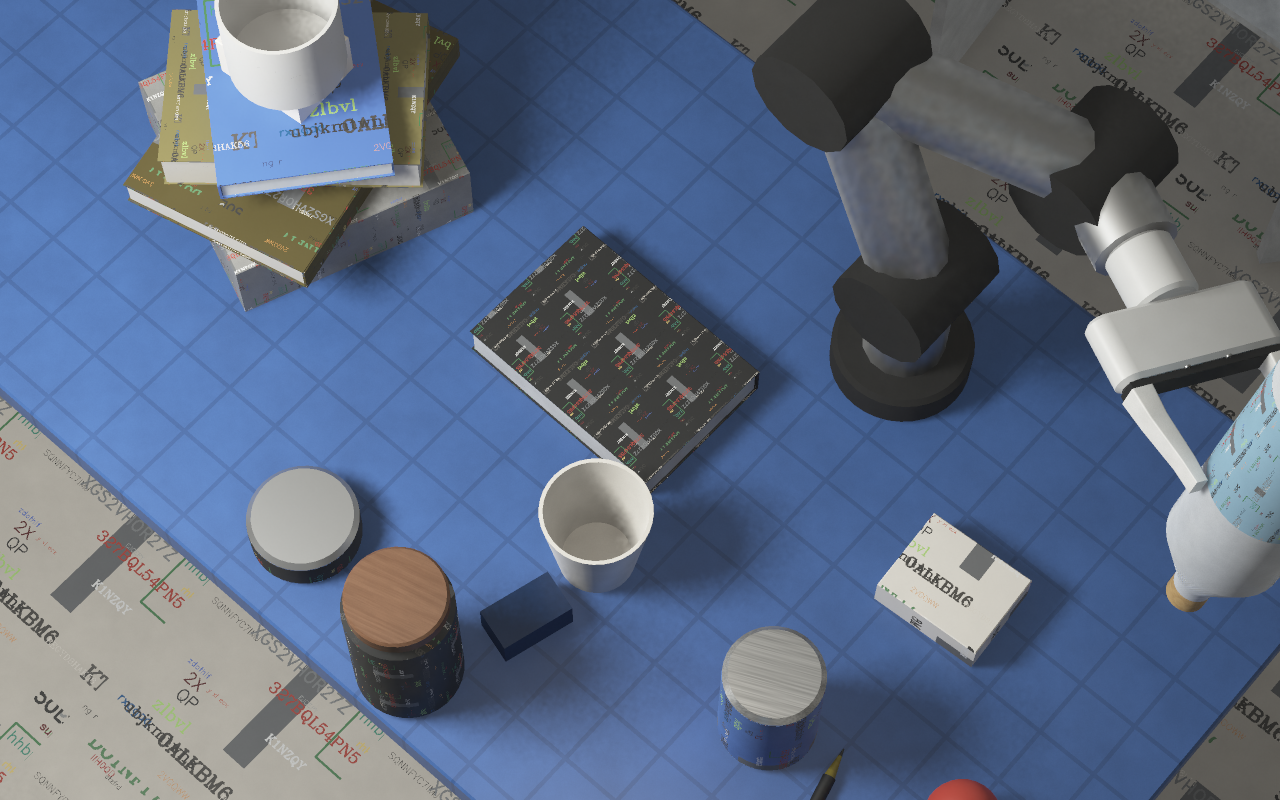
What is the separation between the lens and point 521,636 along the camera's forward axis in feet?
6.880

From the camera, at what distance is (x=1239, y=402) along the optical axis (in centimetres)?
293.6

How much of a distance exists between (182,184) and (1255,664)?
88.7cm

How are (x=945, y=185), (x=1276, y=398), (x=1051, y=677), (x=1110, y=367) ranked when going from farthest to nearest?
1. (x=945, y=185)
2. (x=1051, y=677)
3. (x=1110, y=367)
4. (x=1276, y=398)

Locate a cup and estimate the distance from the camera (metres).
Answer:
(596,522), 2.162 metres

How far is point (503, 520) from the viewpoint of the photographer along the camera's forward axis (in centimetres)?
216.6

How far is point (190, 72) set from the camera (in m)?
2.187

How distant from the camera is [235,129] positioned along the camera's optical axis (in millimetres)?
2143

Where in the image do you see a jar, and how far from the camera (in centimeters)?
[402, 632], 196.9 centimeters

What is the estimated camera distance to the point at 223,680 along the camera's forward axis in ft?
9.188

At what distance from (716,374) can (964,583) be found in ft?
0.818

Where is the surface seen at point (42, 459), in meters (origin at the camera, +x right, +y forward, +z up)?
(-0.607, 2.900, -0.060)

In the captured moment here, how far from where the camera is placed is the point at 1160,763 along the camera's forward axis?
2089 mm

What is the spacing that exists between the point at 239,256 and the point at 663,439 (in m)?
0.354

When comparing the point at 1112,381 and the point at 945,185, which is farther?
the point at 945,185

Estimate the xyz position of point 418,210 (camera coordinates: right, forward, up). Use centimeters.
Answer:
(-17.3, 223.3, 14.8)

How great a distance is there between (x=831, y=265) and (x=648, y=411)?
206mm

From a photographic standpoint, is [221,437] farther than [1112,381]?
Yes

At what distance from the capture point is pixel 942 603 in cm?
210.8
